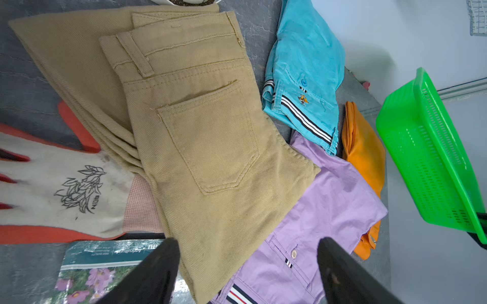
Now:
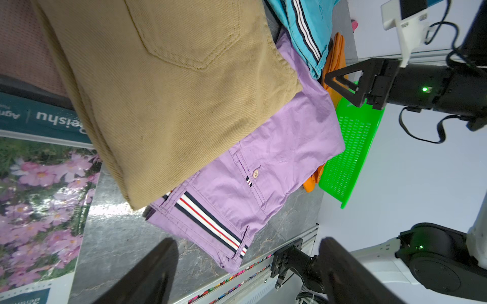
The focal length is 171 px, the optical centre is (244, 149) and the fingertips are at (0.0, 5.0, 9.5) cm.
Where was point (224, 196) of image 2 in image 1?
[266, 283]
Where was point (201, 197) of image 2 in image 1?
[246, 287]
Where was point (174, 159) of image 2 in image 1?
[223, 261]
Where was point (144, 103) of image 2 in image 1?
[203, 229]
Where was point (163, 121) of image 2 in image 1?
[214, 236]
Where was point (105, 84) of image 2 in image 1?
[184, 230]
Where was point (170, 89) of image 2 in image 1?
[217, 209]
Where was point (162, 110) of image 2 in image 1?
[213, 228]
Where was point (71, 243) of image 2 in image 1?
out of view
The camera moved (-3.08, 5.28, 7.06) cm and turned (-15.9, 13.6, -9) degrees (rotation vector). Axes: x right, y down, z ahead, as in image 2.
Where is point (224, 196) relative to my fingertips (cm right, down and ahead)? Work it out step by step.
Same point in image 1: (266, 283)
Lens distortion: small, but non-square pixels can throw off triangulation
Depth by eye: about 23.7 cm
Right of the camera: about -2.8 cm
Down from the camera: about 6.1 cm
From the fingertips = (right, down, depth) - fingertips = (-2.8, 6.1, 23.7) - (0.0, 5.0, 9.5) = (-2.8, 1.1, 14.2) cm
Between the fingers? no
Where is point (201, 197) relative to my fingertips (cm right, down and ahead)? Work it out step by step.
Same point in image 1: (246, 287)
Lens distortion: small, but non-square pixels can throw off triangulation
Depth by eye: about 21.0 cm
Right of the camera: about -5.3 cm
Down from the camera: about 5.5 cm
From the fingertips = (right, down, depth) - fingertips = (-5.3, 5.5, 21.0) - (0.0, 5.0, 9.5) = (-5.3, 0.5, 11.5) cm
Between the fingers? no
